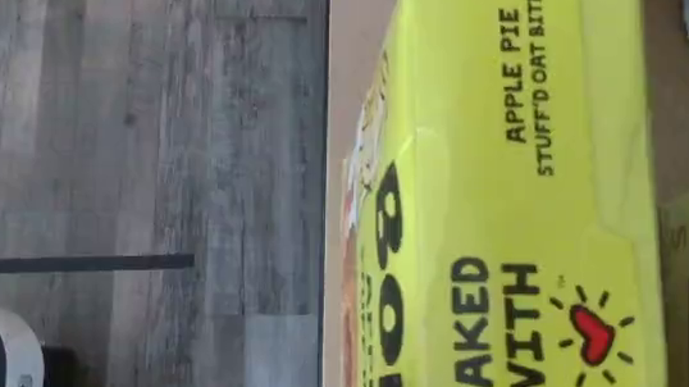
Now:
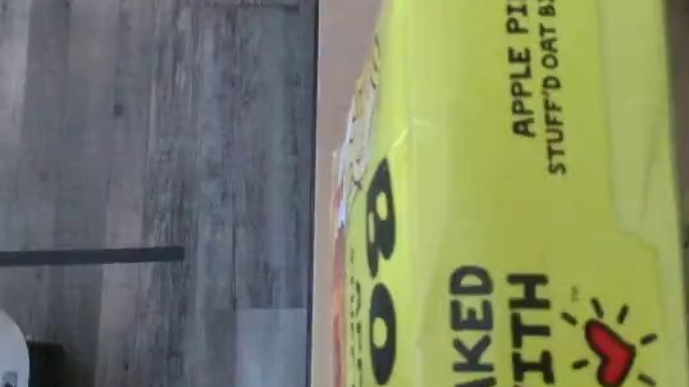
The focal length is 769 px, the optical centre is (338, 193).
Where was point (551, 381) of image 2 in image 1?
[540, 358]
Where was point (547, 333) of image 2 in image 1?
[536, 316]
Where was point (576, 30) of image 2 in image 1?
[563, 48]
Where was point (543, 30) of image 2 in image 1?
[533, 48]
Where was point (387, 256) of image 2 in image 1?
[395, 249]
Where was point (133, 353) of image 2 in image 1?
[144, 358]
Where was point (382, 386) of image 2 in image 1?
[391, 366]
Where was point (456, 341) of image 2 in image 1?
[457, 323]
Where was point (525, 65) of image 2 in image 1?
[517, 79]
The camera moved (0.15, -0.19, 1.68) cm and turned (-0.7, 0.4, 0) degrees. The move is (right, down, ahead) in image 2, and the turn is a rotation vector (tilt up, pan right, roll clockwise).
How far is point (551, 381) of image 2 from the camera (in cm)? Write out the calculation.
Same point in image 1: (540, 358)
Lens distortion: small
With the camera's turn undone = (540, 358) rotated by (0.7, -0.4, 0) degrees = (534, 348)
Disparity in y = 348 − 381 = -33 px
Pixels from centre = 348 − 193 = 155 px
Depth = (focal length × move down − pixels from centre × move ahead) / disparity = (769 × (-0.19) − 155 × 1.68) / (-33) = (-146.11 − 260.4) / (-33) = -406.51 / (-33) = 12.3 cm
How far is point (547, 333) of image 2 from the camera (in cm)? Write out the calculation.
Same point in image 1: (536, 316)
Lens distortion: small
With the camera's turn undone = (536, 316) rotated by (0.7, -0.4, 0) degrees = (530, 306)
Disparity in y = 306 − 333 = -27 px
Pixels from centre = 306 − 193 = 113 px
Depth = (focal length × move down − pixels from centre × move ahead) / disparity = (769 × (-0.19) − 113 × 1.68) / (-27) = (-146.11 − 189.84) / (-27) = -335.95 / (-27) = 12.4 cm
